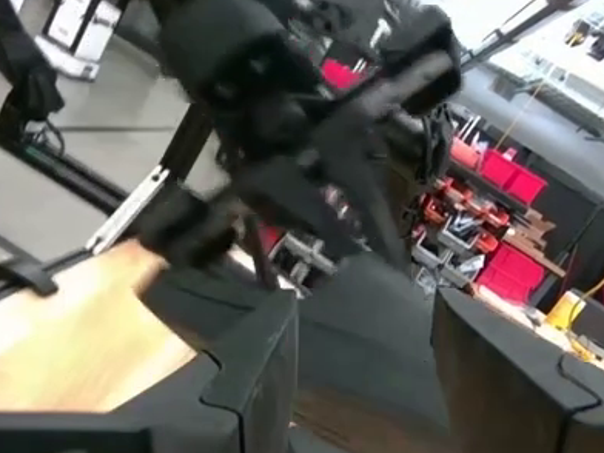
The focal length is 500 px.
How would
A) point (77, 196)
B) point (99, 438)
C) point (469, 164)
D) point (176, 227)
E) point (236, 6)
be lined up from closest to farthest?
point (99, 438), point (236, 6), point (176, 227), point (77, 196), point (469, 164)

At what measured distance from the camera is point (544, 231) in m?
4.702

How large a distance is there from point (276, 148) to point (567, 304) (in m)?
2.603

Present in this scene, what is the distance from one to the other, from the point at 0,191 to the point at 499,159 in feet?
7.360

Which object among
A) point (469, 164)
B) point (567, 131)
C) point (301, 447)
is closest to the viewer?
point (301, 447)

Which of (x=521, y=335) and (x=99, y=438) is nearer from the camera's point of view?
(x=99, y=438)

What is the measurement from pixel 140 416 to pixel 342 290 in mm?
152

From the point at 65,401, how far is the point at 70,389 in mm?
14

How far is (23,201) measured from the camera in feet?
7.523

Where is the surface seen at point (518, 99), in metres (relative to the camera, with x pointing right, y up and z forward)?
(2.058, 1.208, 4.649)

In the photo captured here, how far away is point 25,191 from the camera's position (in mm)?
2371

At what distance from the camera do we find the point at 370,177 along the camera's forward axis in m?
0.230

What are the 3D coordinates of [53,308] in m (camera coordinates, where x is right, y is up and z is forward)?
(-0.245, -0.081, 0.494)

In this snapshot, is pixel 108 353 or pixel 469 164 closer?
pixel 108 353

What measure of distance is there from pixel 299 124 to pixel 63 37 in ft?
13.618

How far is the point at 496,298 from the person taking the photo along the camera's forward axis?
238.0 centimetres

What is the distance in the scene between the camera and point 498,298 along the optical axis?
2.401 metres

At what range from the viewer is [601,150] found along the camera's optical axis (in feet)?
15.141

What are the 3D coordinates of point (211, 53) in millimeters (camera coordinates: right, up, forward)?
(-37, 72, 207)

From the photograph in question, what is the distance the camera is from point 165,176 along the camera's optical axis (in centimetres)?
69.9

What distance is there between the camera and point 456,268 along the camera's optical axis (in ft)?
7.360

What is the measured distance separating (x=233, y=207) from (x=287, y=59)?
0.255ft

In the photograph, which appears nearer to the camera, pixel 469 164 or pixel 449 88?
pixel 449 88
